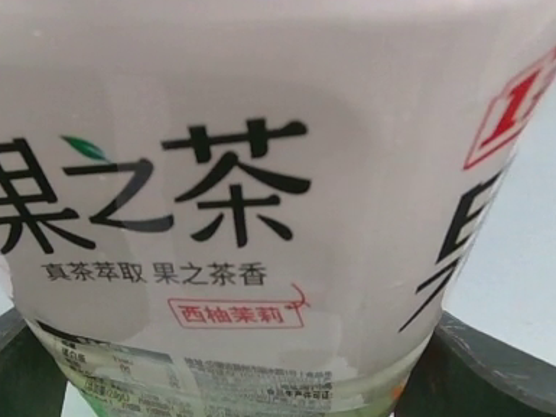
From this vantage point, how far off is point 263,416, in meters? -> I'd estimate 0.106 m.
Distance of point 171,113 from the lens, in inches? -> I'd say 2.2 in.
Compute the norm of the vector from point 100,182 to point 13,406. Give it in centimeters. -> That's roughly 6.2 cm.
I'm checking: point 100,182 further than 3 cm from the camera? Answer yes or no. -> Yes
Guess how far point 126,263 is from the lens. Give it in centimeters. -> It's roughly 7.4 cm from the lens.
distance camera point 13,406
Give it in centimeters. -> 10.0 cm, roughly.
